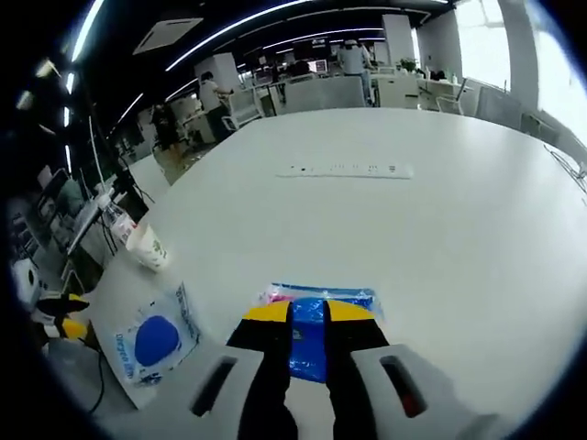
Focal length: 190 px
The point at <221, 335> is 0.000 m above the table.
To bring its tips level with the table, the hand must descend 0.091 m.
